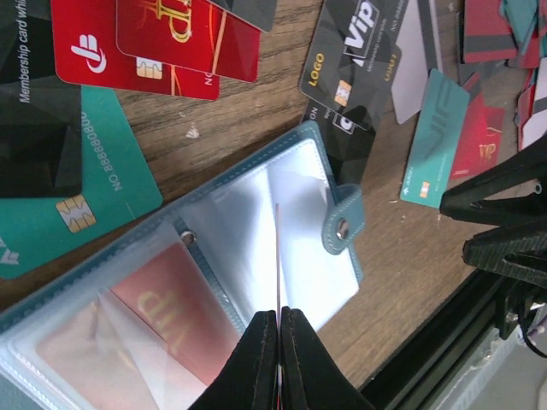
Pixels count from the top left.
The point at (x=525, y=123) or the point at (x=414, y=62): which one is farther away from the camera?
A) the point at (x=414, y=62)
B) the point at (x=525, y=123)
B)

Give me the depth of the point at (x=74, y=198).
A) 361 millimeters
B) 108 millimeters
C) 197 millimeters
B)

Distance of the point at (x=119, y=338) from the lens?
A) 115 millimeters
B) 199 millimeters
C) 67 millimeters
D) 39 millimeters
A)

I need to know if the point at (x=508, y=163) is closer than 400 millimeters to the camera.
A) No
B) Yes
B)

